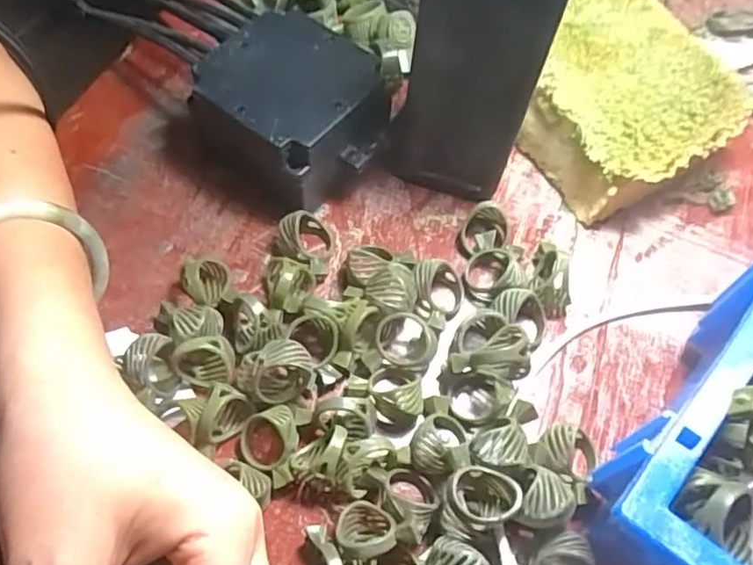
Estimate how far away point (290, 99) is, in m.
0.288
